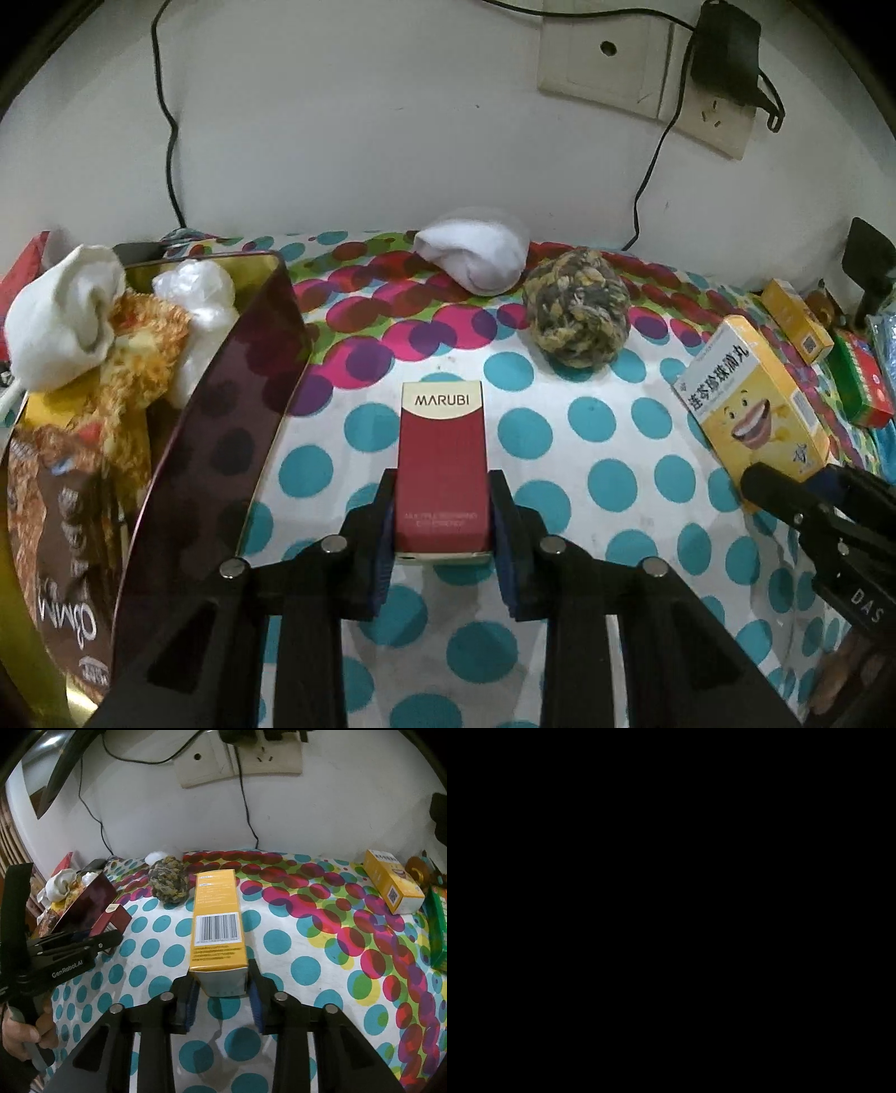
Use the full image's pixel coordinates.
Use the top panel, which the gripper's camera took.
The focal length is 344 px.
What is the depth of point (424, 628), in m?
0.10
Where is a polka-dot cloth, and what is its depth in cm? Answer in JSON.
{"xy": [605, 482], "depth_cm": 12.9}
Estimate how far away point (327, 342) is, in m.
0.17
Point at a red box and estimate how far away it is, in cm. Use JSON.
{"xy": [441, 465], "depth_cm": 10.5}
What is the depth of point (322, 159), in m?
0.20
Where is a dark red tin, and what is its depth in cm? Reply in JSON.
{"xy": [224, 426], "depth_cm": 10.2}
